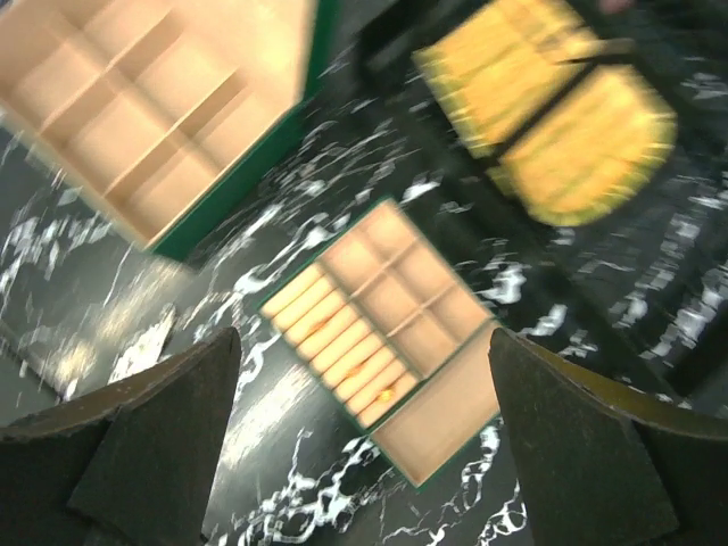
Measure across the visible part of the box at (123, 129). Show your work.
Real size ≈ 23.3 cm
Endpoints: (23, 129), (302, 129)
Size in the image = 302 − 23 = 279 px
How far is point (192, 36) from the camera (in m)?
0.414
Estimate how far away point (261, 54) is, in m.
0.373
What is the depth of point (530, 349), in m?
0.116
